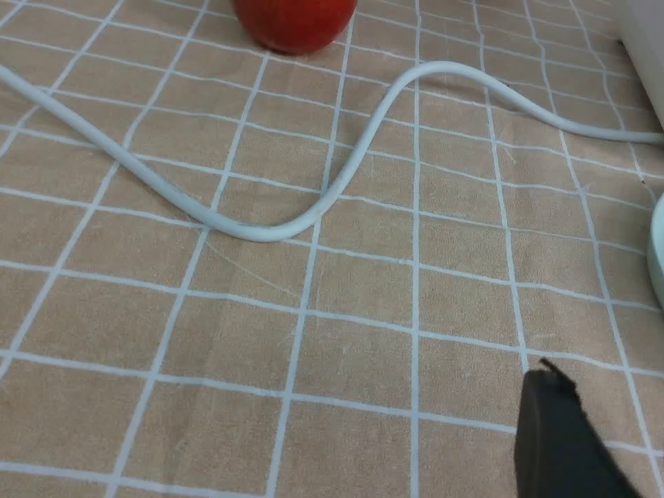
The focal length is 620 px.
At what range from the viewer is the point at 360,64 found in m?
0.407

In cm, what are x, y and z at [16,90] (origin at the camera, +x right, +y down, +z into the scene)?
(-14.7, -7.4, 30.7)

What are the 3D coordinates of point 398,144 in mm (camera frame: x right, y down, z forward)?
(38, -60, 356)

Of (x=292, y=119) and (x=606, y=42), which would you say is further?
(x=606, y=42)

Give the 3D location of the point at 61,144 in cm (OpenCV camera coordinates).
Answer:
(-12.0, -4.6, 29.0)

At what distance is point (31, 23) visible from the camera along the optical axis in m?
0.348

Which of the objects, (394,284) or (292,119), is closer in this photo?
(394,284)

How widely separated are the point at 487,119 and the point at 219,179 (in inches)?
7.49

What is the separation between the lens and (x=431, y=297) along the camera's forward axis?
0.913 feet

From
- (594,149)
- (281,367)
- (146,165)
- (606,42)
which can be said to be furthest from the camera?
(606,42)

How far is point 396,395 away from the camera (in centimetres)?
23.8

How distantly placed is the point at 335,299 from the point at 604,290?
0.144m

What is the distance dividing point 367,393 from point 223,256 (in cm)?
8.5

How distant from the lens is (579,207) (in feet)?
1.163

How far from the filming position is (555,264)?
1.031 feet

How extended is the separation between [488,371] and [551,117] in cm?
22.0

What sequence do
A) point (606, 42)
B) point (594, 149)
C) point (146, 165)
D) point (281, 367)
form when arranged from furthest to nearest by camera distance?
point (606, 42) > point (594, 149) > point (146, 165) > point (281, 367)

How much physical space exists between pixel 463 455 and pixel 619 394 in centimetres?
8.6

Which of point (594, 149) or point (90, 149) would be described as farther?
point (594, 149)

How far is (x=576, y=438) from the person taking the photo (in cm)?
8.9

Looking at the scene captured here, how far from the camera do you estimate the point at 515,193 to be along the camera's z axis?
0.350 m

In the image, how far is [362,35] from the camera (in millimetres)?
433

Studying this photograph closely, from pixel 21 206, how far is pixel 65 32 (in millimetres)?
134
